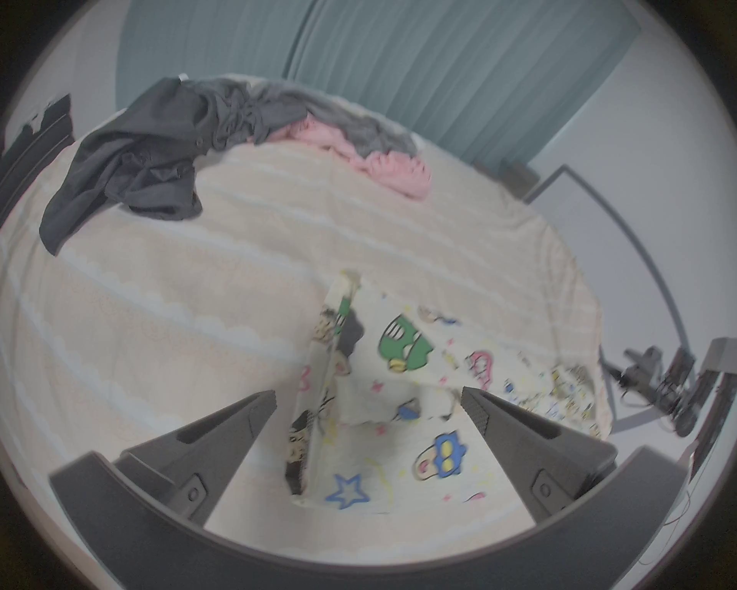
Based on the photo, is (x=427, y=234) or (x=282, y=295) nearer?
(x=282, y=295)

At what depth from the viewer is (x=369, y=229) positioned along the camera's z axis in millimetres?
253

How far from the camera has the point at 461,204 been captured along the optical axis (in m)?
0.485

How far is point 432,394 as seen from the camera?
13.7cm

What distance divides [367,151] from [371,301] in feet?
1.040

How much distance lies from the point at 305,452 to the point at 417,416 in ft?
0.262

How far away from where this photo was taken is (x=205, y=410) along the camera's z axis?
0.096 metres

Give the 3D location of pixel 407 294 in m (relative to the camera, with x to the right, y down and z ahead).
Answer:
(0.044, 0.000, 0.221)

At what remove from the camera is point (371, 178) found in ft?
1.106

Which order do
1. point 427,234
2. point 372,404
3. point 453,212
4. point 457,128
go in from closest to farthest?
point 372,404 < point 427,234 < point 453,212 < point 457,128

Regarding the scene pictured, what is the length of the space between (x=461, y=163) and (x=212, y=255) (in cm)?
120.2

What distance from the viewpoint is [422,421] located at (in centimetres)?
13.3

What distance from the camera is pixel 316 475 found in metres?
0.091

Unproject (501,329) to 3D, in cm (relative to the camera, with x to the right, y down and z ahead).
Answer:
(20.5, 5.3, 26.8)

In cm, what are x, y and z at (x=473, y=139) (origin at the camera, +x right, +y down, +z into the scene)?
(72.5, -106.2, 104.4)

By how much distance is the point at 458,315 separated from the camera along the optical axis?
24.0 centimetres

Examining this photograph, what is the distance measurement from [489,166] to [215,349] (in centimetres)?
190.1

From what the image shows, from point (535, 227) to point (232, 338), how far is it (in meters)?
0.988

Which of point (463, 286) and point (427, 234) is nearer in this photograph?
point (463, 286)

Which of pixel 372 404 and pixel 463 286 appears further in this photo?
pixel 463 286

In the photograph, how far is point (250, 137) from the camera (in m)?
0.249

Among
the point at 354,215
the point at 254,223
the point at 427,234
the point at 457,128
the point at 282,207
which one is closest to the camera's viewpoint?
the point at 254,223

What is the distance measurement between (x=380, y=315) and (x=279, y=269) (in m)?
0.100
